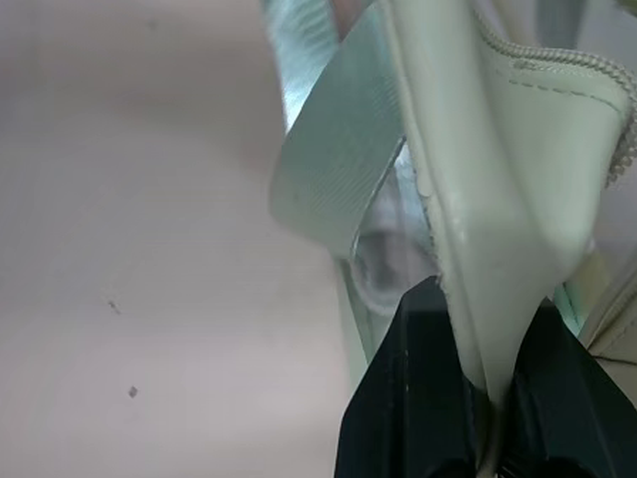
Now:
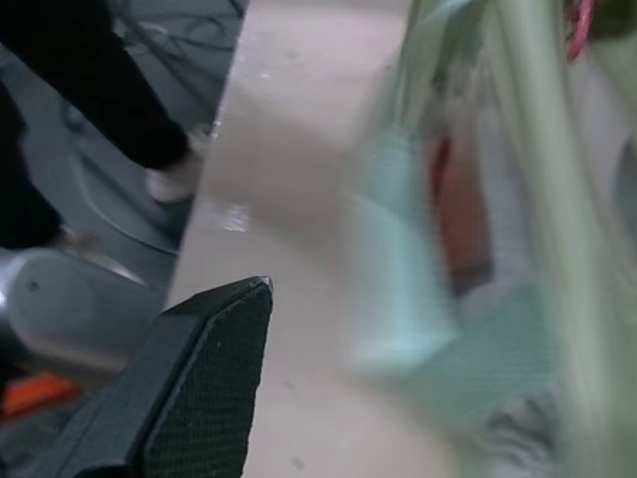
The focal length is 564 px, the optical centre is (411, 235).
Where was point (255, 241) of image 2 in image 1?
[59, 163]
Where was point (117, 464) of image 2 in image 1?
on the gripper
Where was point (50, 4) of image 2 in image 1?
out of view
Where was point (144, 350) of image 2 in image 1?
on the gripper
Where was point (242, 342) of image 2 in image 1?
on the gripper
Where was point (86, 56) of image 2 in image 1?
out of view
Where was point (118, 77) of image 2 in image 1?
out of view
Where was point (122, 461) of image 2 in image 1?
on the gripper
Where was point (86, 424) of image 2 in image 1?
on the gripper
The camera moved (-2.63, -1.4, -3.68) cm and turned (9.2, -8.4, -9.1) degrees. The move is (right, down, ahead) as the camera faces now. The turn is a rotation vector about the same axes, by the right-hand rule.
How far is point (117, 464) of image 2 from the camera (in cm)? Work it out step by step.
Same point in image 1: it moves with the camera, so can't triangulate
Depth by eye ~ 5.5 cm
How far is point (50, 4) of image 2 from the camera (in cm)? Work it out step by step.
Same point in image 1: out of view, so can't triangulate
Depth by eye ~ 82.6 cm
